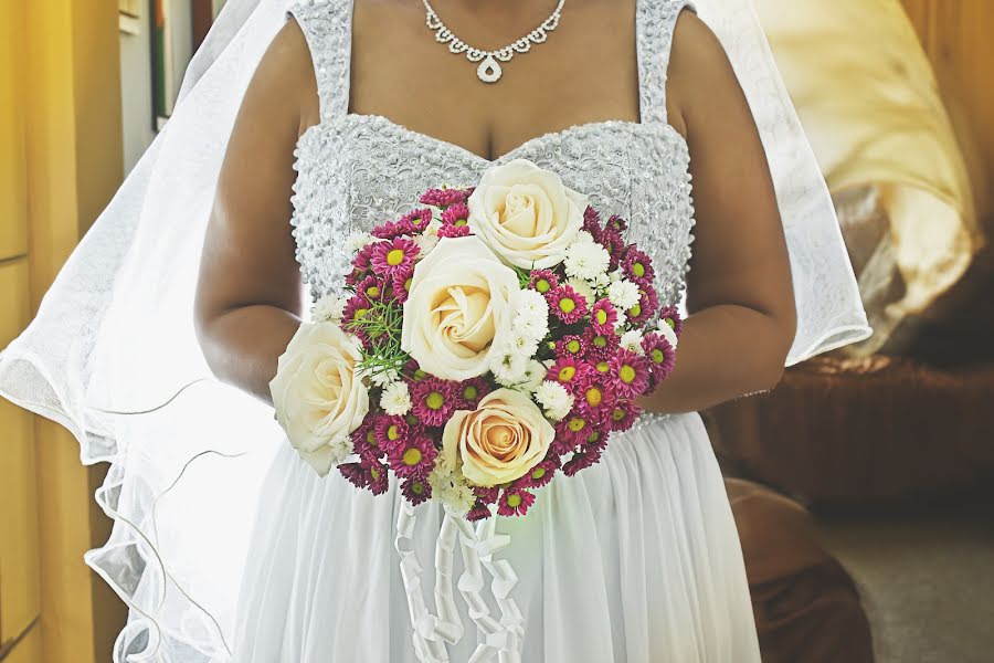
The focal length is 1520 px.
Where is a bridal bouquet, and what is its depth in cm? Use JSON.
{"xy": [479, 348], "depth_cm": 114.5}
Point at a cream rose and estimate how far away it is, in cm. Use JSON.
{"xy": [319, 393], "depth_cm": 116.1}
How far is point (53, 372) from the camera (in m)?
1.641
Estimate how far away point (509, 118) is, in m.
1.532
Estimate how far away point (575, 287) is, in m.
1.172
